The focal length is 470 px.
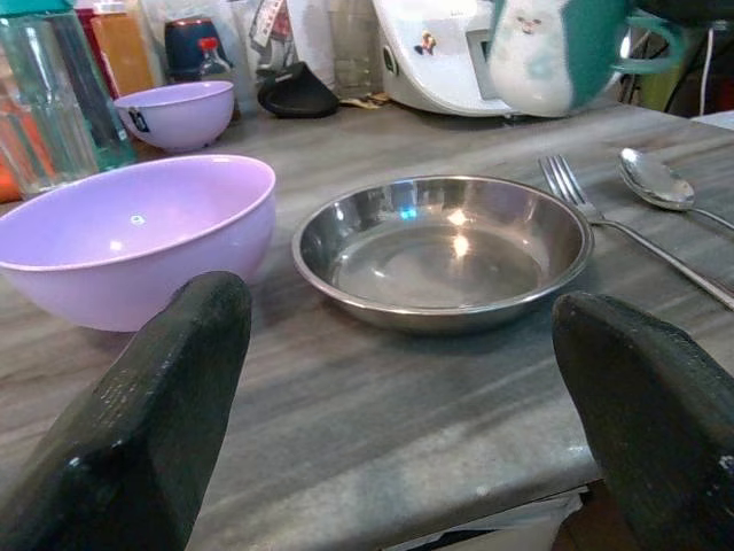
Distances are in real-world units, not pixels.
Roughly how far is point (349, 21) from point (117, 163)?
38.0 cm

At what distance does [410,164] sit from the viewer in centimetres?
43.4

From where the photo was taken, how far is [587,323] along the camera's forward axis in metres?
0.086

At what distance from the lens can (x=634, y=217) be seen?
30.0cm

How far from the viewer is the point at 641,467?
71 mm

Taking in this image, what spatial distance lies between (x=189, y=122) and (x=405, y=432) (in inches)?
18.02

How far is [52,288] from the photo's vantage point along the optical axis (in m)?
0.190

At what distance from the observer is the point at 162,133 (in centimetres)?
50.9

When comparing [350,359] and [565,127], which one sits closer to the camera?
[350,359]

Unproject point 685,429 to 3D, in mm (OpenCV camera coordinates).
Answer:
(41, 21, 61)

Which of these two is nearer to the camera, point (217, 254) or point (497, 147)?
point (217, 254)

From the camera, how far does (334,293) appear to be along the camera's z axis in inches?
8.18

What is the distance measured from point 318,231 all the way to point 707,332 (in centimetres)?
19.7

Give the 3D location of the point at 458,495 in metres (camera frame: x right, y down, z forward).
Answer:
(0.029, 0.073, 0.155)

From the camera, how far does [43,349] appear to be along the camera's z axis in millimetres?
242

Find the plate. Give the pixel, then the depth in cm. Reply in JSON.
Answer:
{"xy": [442, 247], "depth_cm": 28.0}

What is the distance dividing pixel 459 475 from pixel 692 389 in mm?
112

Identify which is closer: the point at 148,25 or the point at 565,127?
the point at 565,127
